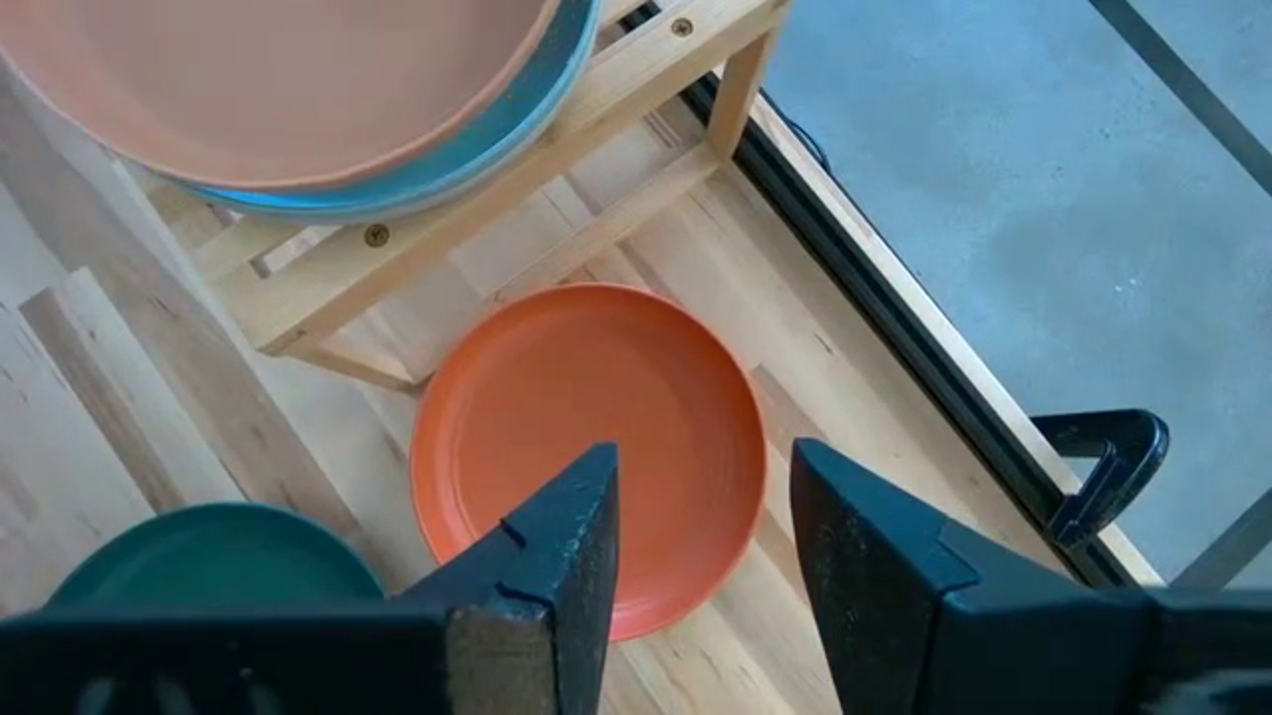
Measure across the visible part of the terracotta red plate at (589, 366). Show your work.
Real size ≈ 19.6 cm
Edge pixels: (435, 376), (753, 522)
Apparent size = √((753 − 435)² + (522 − 376)²) = 350 px
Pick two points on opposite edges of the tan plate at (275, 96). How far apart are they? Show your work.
Real size ≈ 13.4 cm
Edge pixels: (42, 95), (495, 95)
Apparent size = 495 − 42 = 453 px
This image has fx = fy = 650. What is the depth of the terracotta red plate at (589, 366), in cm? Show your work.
Distance from the camera = focal length × real size ÷ apparent size = 650 × 19.6 ÷ 350 = 36.4 cm
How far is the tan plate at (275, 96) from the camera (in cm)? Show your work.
Distance from the camera = focal length × real size ÷ apparent size = 650 × 13.4 ÷ 453 = 19.2 cm
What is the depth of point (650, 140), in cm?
42.3
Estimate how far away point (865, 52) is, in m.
1.382
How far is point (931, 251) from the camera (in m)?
1.319
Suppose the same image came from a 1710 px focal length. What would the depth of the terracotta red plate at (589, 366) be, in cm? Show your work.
Distance from the camera = focal length × real size ÷ apparent size = 1710 × 19.6 ÷ 350 = 95.8 cm
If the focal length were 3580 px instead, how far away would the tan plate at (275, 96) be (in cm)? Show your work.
Distance from the camera = focal length × real size ÷ apparent size = 3580 × 13.4 ÷ 453 = 105.9 cm
